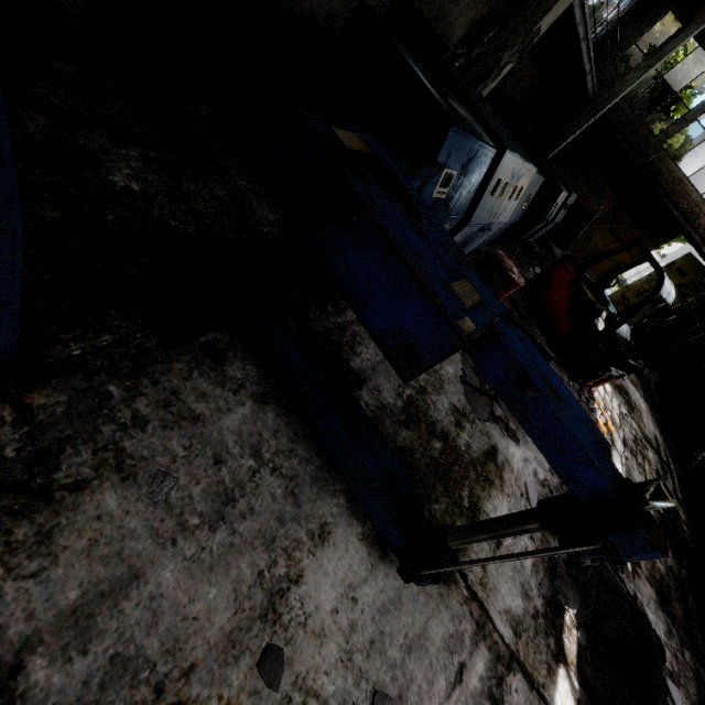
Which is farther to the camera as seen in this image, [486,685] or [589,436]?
[486,685]

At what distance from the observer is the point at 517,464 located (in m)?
4.45

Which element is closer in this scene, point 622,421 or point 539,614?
point 539,614

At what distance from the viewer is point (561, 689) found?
3.06 m

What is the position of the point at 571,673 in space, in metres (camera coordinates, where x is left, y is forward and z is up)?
(-2.00, 3.23, -2.94)

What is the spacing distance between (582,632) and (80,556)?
14.9ft

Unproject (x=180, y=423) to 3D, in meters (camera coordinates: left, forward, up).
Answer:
(1.04, 2.12, -0.43)

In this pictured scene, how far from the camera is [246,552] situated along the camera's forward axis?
2.02 m

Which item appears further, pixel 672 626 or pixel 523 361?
pixel 672 626

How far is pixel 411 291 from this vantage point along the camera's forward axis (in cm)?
120

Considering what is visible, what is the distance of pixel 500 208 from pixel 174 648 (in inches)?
229

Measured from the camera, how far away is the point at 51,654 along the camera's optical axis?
4.59ft

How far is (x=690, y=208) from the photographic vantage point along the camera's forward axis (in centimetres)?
1529

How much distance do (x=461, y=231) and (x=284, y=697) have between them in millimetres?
4638

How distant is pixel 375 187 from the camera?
1339mm

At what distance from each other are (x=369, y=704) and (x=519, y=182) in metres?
5.97

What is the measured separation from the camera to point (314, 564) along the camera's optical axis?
223 cm

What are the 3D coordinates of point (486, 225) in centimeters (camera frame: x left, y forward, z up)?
(-195, 514, 186)

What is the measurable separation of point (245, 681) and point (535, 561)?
3211mm

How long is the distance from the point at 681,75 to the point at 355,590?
29347 millimetres

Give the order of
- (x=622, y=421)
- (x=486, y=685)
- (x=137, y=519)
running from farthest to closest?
(x=622, y=421)
(x=486, y=685)
(x=137, y=519)

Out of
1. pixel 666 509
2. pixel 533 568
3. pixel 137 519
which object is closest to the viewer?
pixel 137 519

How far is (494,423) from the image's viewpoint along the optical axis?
180 inches
